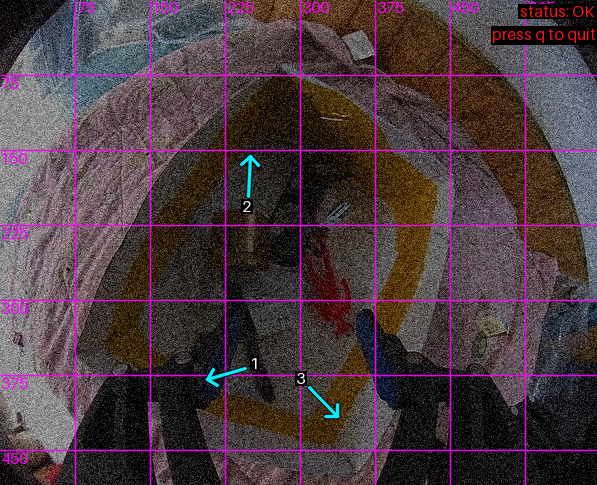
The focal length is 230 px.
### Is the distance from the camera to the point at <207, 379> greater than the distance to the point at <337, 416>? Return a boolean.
False

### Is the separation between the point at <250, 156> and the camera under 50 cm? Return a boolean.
True

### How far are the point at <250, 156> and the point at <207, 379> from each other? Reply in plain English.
Around 25.2 cm.

